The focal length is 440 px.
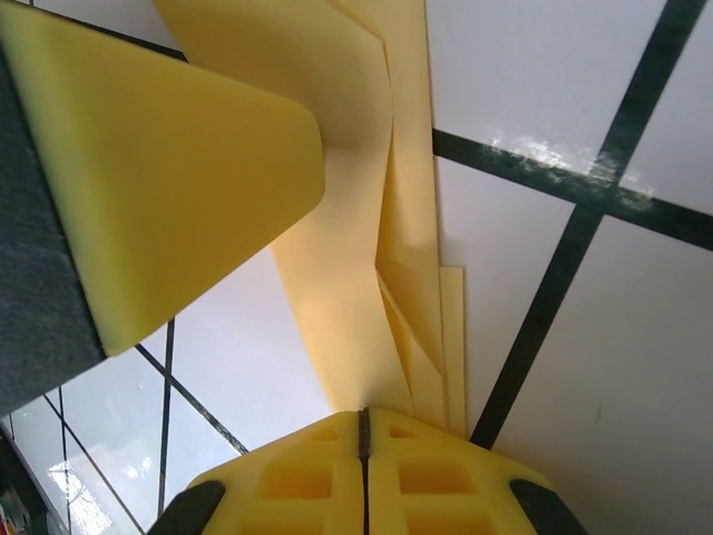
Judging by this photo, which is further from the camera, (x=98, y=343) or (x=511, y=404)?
(x=511, y=404)

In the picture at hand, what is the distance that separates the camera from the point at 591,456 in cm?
6.8

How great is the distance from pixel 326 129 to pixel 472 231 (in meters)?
0.03

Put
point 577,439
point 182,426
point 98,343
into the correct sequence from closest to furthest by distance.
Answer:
point 98,343, point 577,439, point 182,426

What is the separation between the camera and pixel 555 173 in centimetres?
6.3

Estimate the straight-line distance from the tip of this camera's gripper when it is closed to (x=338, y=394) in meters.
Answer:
0.01

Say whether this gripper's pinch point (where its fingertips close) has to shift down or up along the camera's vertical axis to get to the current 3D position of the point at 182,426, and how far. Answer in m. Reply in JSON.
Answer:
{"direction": "down", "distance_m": 0.019}

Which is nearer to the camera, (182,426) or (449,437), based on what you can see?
(449,437)

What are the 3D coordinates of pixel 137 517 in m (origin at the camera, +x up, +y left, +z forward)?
(-0.113, 0.100, 0.200)

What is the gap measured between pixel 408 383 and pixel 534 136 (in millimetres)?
49

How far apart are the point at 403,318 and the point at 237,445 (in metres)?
0.08

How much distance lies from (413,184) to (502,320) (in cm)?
2.7

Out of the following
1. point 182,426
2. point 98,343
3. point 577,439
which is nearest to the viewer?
point 98,343

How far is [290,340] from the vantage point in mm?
107

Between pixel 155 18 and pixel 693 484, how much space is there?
148mm

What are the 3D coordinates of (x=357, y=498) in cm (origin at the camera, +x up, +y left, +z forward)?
(-3.0, 0.0, 5.9)

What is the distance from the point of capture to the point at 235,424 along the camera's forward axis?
5.15 inches

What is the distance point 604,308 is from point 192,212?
0.188 ft

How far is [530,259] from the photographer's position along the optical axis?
6.8cm

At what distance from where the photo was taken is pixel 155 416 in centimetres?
16.5

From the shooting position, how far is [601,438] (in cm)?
6.6

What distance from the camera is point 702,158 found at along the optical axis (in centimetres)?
5.2

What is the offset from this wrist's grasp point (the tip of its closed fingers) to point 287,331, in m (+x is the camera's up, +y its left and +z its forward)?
(0.020, 0.019, 0.014)

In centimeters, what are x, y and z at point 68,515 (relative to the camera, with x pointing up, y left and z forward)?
(-15.5, 18.3, 27.7)

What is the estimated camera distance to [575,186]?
2.43 inches

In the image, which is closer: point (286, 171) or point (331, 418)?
point (286, 171)

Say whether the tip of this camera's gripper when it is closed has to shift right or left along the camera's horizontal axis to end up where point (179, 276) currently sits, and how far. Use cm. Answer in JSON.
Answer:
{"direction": "left", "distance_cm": 2.3}
